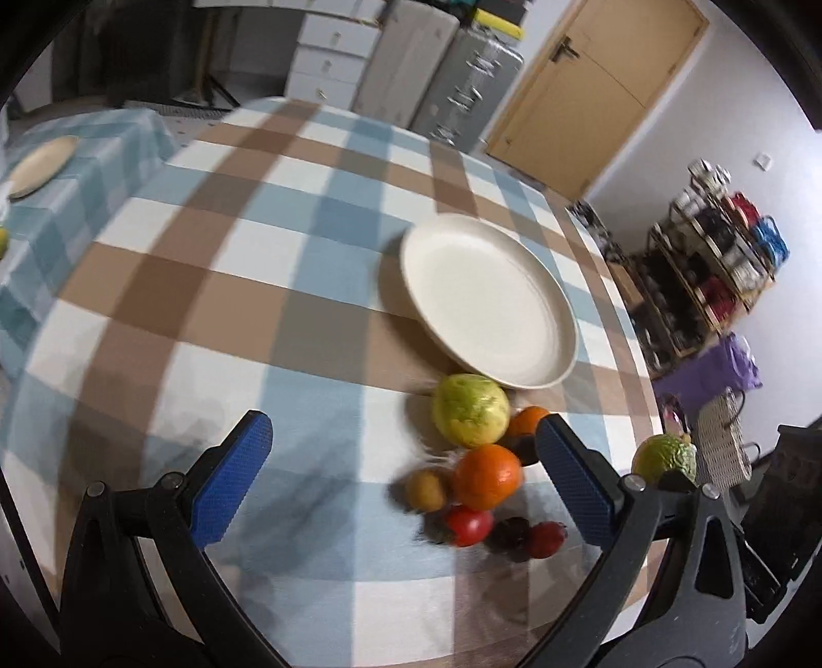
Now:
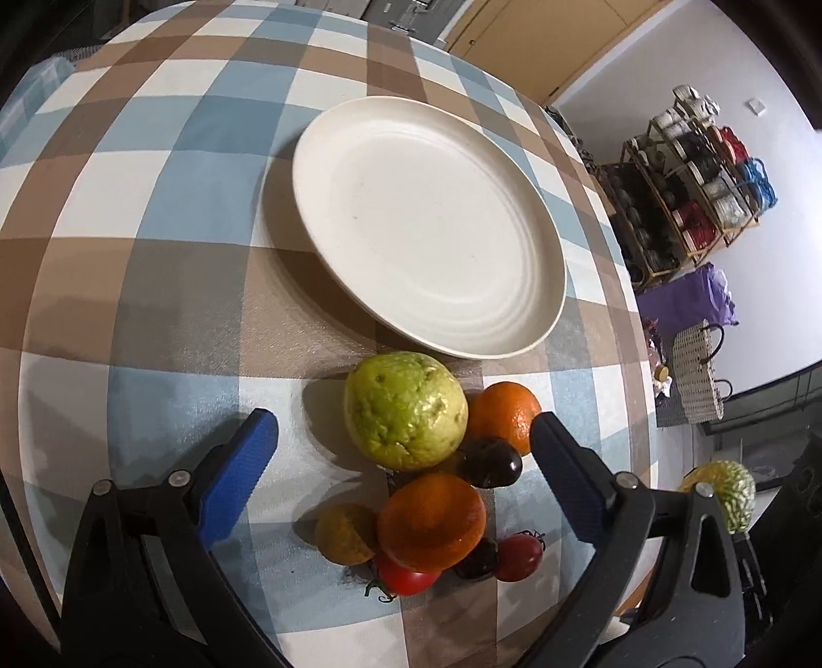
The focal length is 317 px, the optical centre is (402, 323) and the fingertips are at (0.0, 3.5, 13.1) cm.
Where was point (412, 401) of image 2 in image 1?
[478, 393]
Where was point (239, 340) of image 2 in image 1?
[362, 362]
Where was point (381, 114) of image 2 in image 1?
[452, 228]
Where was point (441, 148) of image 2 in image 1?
[491, 253]
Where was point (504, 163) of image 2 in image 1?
[533, 263]
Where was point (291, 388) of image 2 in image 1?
[396, 398]
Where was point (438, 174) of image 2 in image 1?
[489, 272]
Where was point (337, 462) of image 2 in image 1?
[424, 449]
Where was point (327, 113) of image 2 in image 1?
[419, 227]
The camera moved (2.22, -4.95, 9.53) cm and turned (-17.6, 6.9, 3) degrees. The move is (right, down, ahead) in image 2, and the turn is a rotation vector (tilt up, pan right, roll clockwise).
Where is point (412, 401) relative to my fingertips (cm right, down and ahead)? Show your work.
In image 1: (478, 393)
Lens distortion: small
Without the rotation = (478, 393) rotated by (17.6, -6.9, -3) degrees = (438, 291)
Parallax in y = 291 - 401 = -110 px
Pixels from centre = 291 - 323 = -32 px
Depth = (focal length * move down - pixels from centre * move ahead) / parallax = (317 * (-4.95) - (-32) * 9.53) / (-110) = (-1569.15 - (-304.96)) / (-110) = -1264.19 / (-110) = 11.5 cm
Right of the camera = (x - centre x) * depth / focal length = (412 - 402) * 11.5 / 317 = 0.4 cm
Down from the camera = (y - centre y) * depth / focal length = (401 - 323) * 11.5 / 317 = 2.8 cm
From the fingertips = (right, down, depth) - fingertips = (0.4, 2.8, 11.5) - (0.0, 3.5, 13.1) = (0.4, -0.7, -1.6) cm
If I closed now, would that point be between the fingertips? yes
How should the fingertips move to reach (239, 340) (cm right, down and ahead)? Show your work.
In image 1: (362, 362)
Lens distortion: too large to triangulate
Depth by eye: about 14.2 cm
Right of the camera: about -8.1 cm
Down from the camera: about 0.8 cm
From the fingertips = (right, down, depth) - fingertips = (-8.1, 0.8, 14.2) - (0.0, 3.5, 13.1) = (-8.1, -2.7, 1.1) cm
If I closed now, would that point be between the fingertips? no
